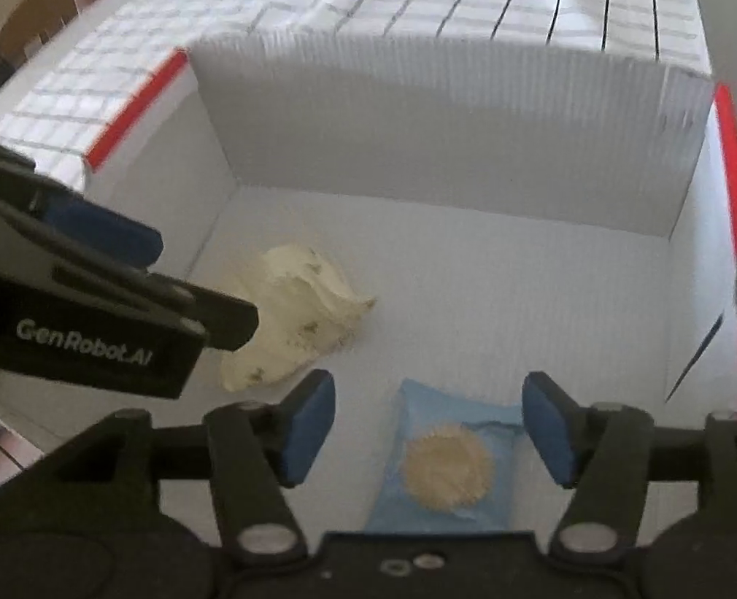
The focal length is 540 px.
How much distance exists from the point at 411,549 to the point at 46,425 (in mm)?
226

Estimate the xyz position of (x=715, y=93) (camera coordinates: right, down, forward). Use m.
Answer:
(0.146, -0.086, 0.184)

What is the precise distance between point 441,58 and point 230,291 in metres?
0.15

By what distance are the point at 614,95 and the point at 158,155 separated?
0.23 meters

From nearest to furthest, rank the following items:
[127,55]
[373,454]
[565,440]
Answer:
1. [565,440]
2. [373,454]
3. [127,55]

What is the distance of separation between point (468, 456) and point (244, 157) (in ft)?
0.74

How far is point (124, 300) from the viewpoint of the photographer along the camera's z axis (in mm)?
108

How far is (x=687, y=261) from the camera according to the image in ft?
0.71

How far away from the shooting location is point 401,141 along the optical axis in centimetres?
27.8

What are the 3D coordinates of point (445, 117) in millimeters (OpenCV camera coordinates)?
(37, -90, 256)

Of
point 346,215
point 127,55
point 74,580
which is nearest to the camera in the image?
point 74,580

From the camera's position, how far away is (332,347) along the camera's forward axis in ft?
0.88

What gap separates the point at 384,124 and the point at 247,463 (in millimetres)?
227

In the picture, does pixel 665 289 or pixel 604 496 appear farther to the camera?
pixel 665 289

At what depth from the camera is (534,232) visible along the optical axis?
28.7 cm

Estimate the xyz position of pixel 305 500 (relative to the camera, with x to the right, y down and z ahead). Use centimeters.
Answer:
(-2.9, 8.9, 22.9)

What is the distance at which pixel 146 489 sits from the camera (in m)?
0.07

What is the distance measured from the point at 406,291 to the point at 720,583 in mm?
243

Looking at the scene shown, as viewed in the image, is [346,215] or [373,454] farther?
[346,215]

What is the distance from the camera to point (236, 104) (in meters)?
0.29

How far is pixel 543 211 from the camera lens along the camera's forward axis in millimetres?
285

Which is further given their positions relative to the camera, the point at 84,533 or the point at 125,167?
the point at 125,167

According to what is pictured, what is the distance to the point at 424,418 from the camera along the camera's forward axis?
22.6cm
